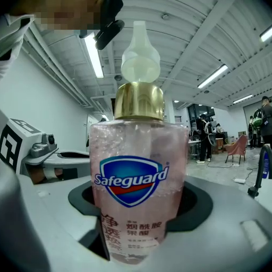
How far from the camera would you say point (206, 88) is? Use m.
I'd estimate 2.164 m.
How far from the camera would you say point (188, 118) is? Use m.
I'd estimate 4.661 m.
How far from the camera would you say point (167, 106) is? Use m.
I'd estimate 2.751 m.
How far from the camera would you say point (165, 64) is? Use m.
I'd estimate 1.584 m.
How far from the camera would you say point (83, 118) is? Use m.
I'd estimate 3.132 m.
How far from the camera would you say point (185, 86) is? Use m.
I'd estimate 2.343 m.
